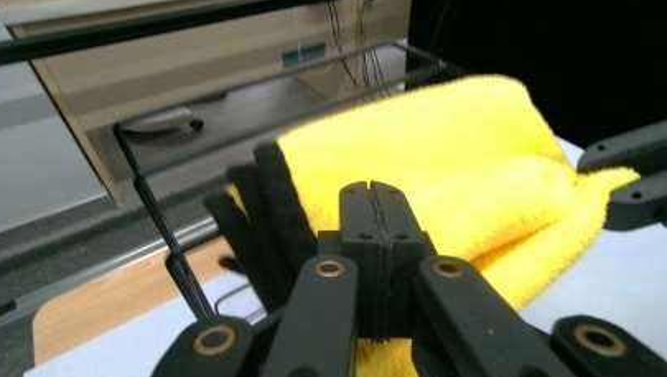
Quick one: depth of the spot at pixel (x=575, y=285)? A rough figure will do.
411 mm
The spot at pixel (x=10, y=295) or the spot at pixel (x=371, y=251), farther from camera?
the spot at pixel (x=10, y=295)
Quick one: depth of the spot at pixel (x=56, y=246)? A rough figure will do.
1234 mm
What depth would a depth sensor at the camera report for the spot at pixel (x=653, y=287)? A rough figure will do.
409 mm
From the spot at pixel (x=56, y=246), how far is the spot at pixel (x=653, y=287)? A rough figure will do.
1573 mm
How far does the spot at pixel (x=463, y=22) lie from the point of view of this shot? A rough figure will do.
1414 mm
